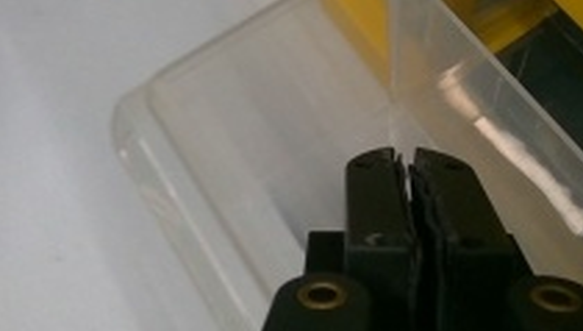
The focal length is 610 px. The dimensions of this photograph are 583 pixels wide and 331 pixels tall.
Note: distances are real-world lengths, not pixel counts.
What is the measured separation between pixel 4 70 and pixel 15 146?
38mm

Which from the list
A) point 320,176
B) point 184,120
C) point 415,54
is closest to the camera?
point 184,120

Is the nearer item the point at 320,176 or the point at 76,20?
the point at 320,176

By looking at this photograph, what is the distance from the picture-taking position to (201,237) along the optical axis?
124 mm

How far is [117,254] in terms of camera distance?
0.233 metres

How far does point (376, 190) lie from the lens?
9.0 cm

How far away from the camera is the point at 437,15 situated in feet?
0.466

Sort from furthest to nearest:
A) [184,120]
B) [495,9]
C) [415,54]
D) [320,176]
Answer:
[320,176]
[495,9]
[415,54]
[184,120]

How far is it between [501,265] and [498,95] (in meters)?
0.077

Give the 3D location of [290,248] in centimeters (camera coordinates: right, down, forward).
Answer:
(0.0, 3.0, 22.4)

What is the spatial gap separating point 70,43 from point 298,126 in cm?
11.0

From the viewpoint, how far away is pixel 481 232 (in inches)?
3.02

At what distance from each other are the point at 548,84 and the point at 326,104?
86 mm

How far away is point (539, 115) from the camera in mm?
125

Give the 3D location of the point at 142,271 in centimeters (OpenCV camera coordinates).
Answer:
(-5.4, 3.9, 22.9)

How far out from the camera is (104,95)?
25.9 cm

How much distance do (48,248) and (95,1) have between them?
11.3 cm

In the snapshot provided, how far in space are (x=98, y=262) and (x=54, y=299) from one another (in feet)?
0.065

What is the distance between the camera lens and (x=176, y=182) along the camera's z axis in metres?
0.126

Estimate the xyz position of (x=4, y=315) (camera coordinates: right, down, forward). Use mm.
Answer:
(-104, 55, 230)

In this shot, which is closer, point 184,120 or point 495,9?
point 184,120

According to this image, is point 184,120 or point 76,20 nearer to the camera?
point 184,120

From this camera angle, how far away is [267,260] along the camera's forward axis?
224mm
